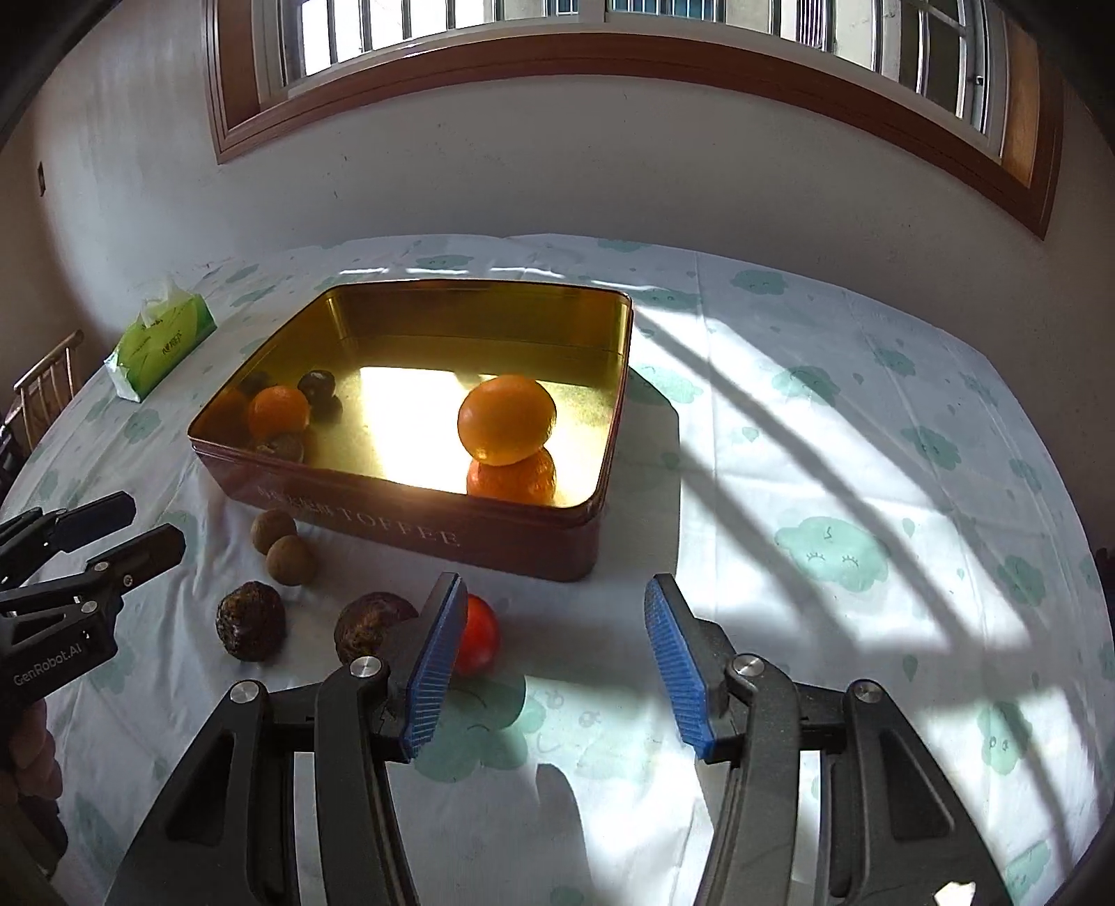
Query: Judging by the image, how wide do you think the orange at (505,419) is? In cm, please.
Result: ~4.0 centimeters.
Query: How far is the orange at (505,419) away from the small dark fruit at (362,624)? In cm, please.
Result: ~9.5 centimeters.
